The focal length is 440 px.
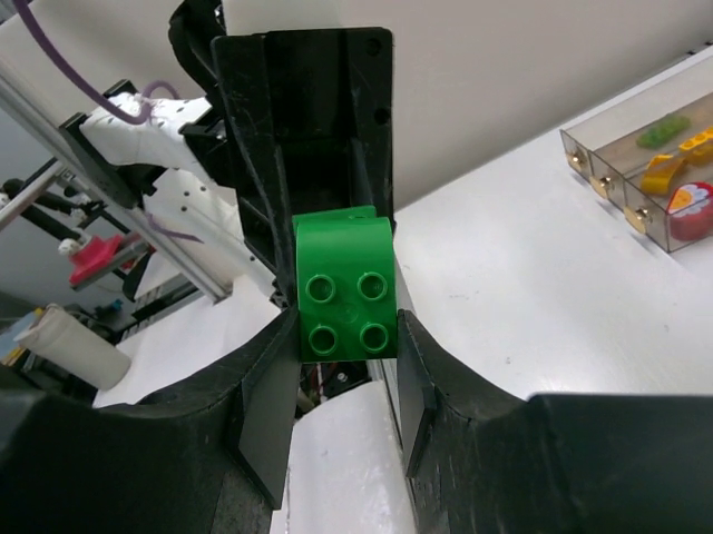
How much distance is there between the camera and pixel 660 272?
0.48 m

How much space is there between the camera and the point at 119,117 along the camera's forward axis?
409 mm

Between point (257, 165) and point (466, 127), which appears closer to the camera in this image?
point (257, 165)

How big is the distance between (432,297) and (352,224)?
0.49m

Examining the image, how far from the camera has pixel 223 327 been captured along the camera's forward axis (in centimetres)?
81.8

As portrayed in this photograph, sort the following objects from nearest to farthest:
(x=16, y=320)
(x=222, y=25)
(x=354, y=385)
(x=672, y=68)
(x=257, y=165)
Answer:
(x=257, y=165) < (x=222, y=25) < (x=354, y=385) < (x=672, y=68) < (x=16, y=320)

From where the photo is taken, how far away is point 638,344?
0.44 metres

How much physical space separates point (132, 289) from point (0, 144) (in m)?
1.38

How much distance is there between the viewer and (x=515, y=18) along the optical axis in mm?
700

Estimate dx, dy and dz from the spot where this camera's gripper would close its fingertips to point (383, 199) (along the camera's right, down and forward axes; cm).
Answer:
(1.4, -4.7, 4.5)

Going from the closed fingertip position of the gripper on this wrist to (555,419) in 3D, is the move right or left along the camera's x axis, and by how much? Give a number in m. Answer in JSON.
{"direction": "right", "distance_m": 0.020}

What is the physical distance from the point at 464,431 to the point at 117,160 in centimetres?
51.5

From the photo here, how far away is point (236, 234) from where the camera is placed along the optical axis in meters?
0.53

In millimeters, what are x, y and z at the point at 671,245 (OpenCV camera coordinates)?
(343, -21, 486)

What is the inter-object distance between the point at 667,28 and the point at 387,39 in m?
0.80

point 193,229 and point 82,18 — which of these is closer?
point 193,229

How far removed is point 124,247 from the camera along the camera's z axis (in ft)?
4.48

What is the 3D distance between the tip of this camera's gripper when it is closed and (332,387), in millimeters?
464

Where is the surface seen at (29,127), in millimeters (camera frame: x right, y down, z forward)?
(-498, -202, 639)

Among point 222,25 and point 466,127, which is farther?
point 466,127

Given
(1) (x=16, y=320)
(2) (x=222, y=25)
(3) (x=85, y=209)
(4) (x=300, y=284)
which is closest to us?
(4) (x=300, y=284)

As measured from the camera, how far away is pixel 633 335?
44.9cm

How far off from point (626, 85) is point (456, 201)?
392 millimetres

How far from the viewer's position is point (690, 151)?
0.55 meters

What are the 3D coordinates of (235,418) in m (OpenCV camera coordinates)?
(-0.022, 0.026, 0.073)

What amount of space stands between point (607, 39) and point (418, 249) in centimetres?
49.0

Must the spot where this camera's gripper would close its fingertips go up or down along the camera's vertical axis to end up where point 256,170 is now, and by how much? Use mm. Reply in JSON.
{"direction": "up", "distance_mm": 59}
